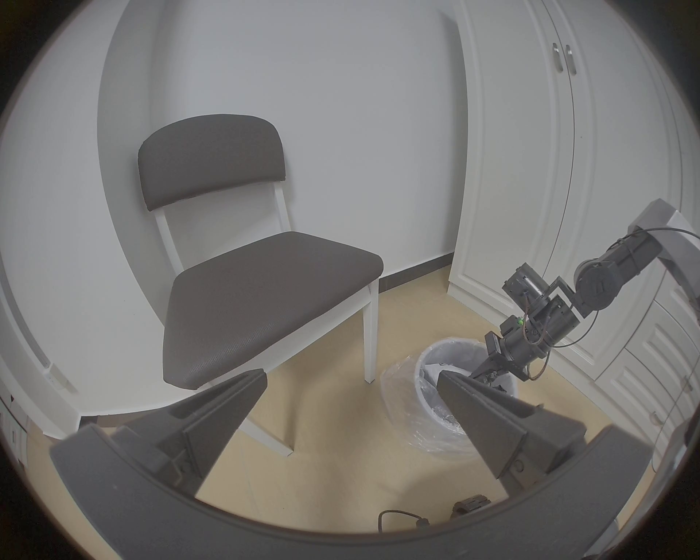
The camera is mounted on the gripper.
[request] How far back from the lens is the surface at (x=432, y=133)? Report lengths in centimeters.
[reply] 70.4 cm
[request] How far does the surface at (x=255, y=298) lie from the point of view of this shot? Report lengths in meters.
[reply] 0.264 m
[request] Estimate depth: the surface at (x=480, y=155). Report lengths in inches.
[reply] 21.2 in
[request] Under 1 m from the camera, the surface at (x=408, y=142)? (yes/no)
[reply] yes
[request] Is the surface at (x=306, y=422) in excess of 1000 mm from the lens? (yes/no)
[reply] no
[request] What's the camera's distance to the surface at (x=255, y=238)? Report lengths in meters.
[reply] 0.583 m
